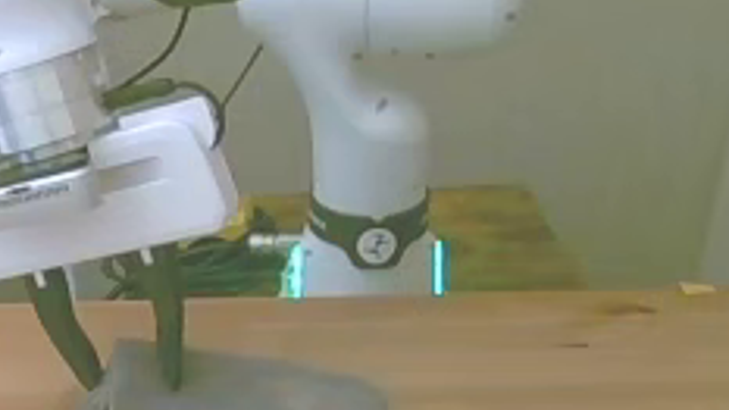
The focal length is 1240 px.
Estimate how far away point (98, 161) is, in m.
0.750
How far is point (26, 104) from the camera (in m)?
0.721
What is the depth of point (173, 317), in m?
0.789
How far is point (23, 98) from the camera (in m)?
0.719
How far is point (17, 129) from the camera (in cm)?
72.8
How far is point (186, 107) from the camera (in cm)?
73.5
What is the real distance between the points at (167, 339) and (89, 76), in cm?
17.2
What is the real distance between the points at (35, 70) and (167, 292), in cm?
15.9
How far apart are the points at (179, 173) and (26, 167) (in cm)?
9.5
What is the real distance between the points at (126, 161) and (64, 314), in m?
0.121
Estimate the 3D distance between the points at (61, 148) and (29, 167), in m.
0.023
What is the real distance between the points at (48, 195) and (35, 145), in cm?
4.8
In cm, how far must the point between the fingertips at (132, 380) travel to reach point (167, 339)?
4.8
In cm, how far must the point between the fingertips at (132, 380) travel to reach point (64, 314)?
6.4
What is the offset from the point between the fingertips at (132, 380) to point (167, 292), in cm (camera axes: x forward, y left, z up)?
-4.7, -2.4, 5.5
